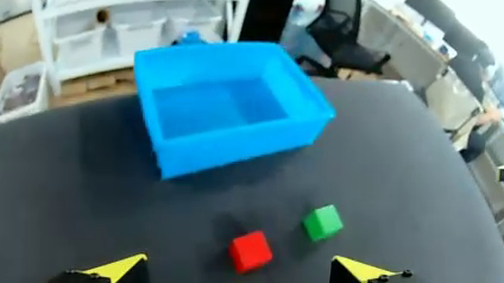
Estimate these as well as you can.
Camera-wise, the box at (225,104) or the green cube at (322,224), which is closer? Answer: The green cube
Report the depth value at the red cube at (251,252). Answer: 22.6 centimetres
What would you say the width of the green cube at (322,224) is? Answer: 4.5 centimetres
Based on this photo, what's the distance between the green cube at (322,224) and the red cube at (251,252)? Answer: 9.0 centimetres
